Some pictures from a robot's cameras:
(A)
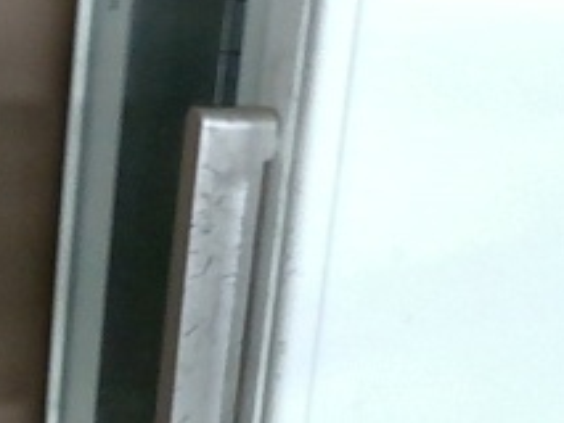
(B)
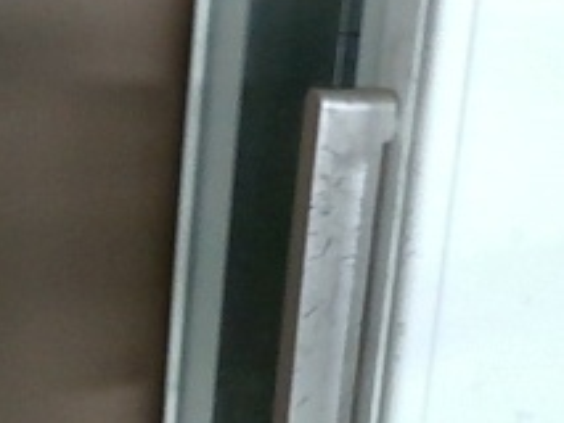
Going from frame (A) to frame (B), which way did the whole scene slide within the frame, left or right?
Right.
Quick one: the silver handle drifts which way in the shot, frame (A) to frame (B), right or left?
Right.
